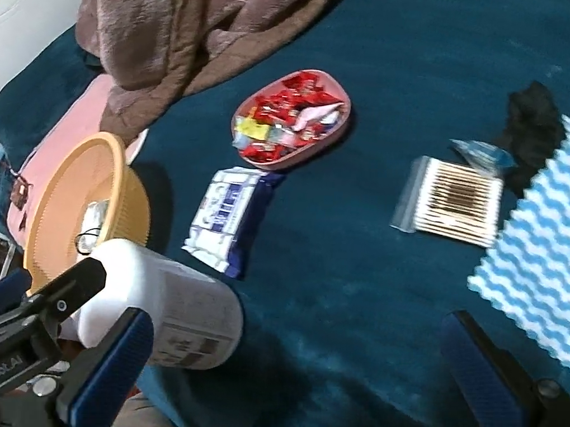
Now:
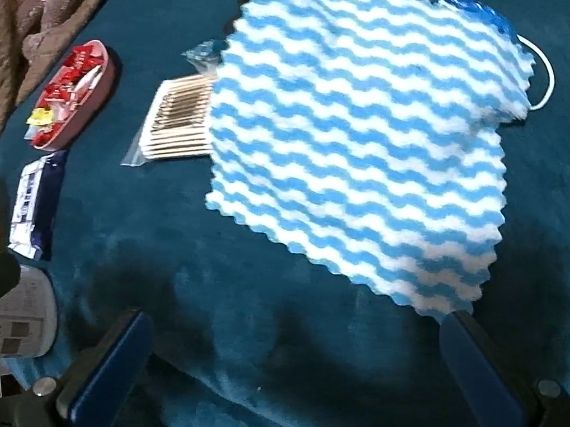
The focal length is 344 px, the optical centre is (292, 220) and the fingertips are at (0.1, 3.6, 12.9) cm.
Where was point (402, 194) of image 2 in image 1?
out of view
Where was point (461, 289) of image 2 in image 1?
out of view
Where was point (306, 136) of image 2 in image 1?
[565, 260]
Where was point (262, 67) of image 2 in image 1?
[556, 202]
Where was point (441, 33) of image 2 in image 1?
out of view
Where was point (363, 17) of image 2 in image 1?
out of view
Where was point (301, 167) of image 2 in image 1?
[559, 282]
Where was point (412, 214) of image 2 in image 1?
out of view
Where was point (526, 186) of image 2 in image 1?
out of view
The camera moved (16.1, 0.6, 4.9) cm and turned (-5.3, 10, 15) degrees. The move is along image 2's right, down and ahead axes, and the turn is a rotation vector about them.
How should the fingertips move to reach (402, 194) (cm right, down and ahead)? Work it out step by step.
In image 1: out of view, so can't triangulate
Depth by eye ~ 17.0 cm
Right of the camera ~ 5.7 cm
Down from the camera ~ -1.3 cm
Offset = (right, down, depth) - fingertips = (5.7, -1.3, 17.0) - (0.1, 3.6, 12.9) = (5.6, -4.9, 4.1) cm
If I closed now, would that point be between the fingertips? no
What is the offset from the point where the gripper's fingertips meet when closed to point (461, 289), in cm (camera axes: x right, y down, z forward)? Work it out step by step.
In image 1: out of view, so can't triangulate
Depth by eye ~ 15.6 cm
Right of the camera ~ 8.6 cm
Down from the camera ~ 3.5 cm
Offset = (right, down, depth) - fingertips = (8.6, 3.5, 15.6) - (0.1, 3.6, 12.9) = (8.5, -0.1, 2.7) cm
If I closed now, would that point be between the fingertips? no
